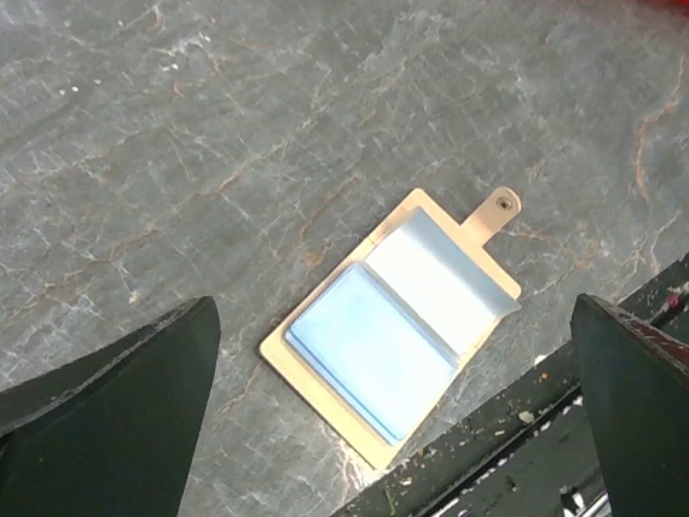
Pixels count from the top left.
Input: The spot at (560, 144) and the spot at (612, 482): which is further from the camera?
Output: The spot at (560, 144) is the more distant one.
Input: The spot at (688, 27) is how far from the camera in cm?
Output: Depth: 57.5 centimetres.
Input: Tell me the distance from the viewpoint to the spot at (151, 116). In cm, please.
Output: 38.7 centimetres, roughly.
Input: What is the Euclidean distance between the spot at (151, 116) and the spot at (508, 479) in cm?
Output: 31.8 centimetres
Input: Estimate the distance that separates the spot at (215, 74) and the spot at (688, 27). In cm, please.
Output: Best guess: 47.1 centimetres.
